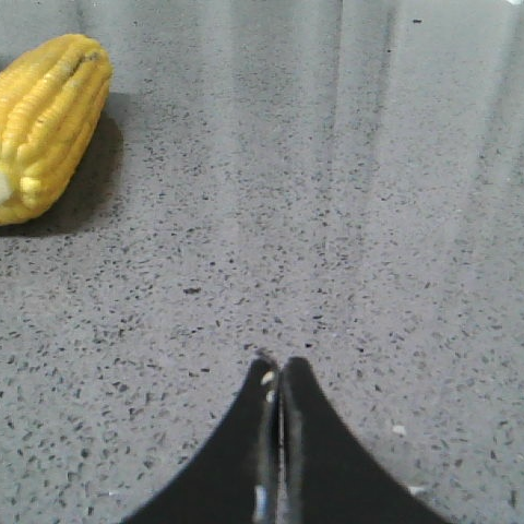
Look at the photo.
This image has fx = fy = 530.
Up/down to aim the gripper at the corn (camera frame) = Up.
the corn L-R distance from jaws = Left: 9.6 cm.
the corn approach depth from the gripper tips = 11.3 cm.
